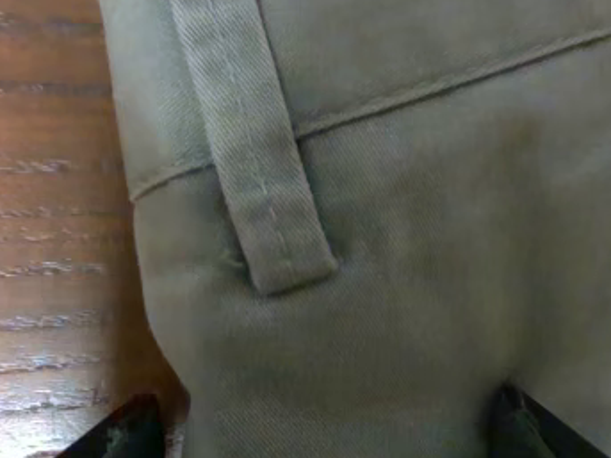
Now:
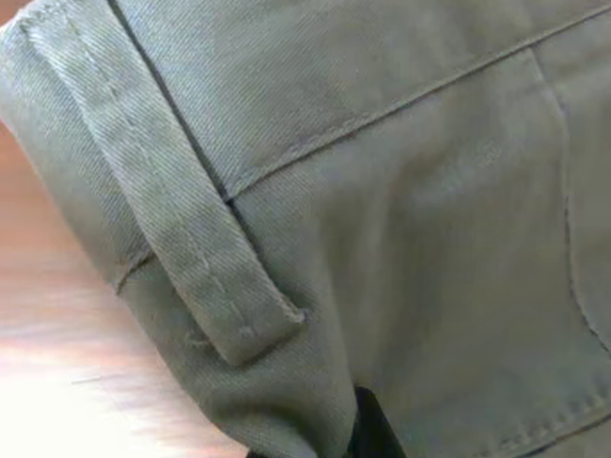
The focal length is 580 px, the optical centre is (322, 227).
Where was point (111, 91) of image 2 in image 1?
moved
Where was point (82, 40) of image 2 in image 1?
moved
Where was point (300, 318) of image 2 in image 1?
moved
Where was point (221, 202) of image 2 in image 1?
moved
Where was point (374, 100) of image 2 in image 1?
moved
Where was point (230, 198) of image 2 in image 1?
moved
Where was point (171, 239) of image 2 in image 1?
moved
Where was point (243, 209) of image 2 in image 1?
moved
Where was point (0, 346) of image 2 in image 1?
out of view
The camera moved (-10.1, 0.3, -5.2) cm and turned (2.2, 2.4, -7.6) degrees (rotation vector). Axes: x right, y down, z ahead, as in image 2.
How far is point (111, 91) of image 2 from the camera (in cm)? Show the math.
Match in image 1: it moved, so can't triangulate
Depth ≈ 9.7 cm
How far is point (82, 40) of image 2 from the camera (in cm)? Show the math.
Match in image 1: it moved, so can't triangulate
Depth ≈ 9.8 cm
